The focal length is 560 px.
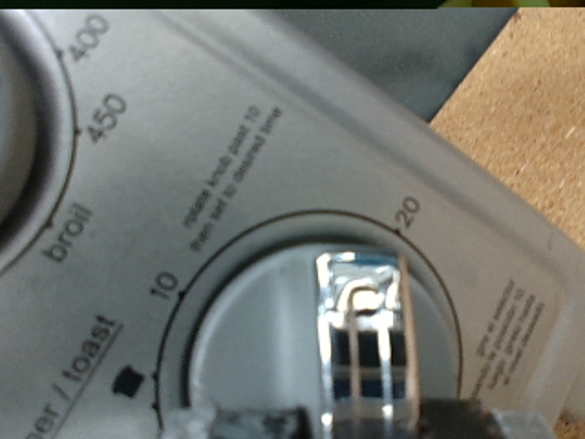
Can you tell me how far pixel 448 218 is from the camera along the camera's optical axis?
0.082m

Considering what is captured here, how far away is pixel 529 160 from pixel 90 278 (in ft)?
0.725

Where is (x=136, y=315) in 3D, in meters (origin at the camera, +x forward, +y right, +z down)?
(0.068, -0.020, 0.012)

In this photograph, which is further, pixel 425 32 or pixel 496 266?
pixel 425 32

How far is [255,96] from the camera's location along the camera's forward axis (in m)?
0.073

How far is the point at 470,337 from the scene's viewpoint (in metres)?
0.083

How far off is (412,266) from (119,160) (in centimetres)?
4.2

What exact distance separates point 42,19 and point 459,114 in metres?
0.278

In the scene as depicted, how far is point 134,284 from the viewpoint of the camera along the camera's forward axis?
68 millimetres

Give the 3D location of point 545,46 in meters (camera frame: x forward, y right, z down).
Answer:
(0.281, 0.121, -0.086)

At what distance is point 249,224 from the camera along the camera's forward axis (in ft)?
0.238

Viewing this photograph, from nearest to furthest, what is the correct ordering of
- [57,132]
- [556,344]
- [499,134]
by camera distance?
[57,132], [556,344], [499,134]

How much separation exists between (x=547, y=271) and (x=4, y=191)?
77 millimetres

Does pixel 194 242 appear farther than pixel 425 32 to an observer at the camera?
No

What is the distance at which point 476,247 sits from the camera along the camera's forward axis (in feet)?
0.274

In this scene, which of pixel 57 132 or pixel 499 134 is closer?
pixel 57 132

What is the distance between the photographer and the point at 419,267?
8.0cm

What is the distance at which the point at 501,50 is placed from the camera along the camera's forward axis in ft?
1.028

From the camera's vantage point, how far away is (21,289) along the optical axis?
64 millimetres

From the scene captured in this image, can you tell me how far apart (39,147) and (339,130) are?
0.123ft

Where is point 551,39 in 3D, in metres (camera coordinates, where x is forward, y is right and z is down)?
(0.280, 0.124, -0.089)

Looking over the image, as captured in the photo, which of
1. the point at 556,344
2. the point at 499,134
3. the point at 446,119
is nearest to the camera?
the point at 556,344

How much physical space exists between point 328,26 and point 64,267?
300mm
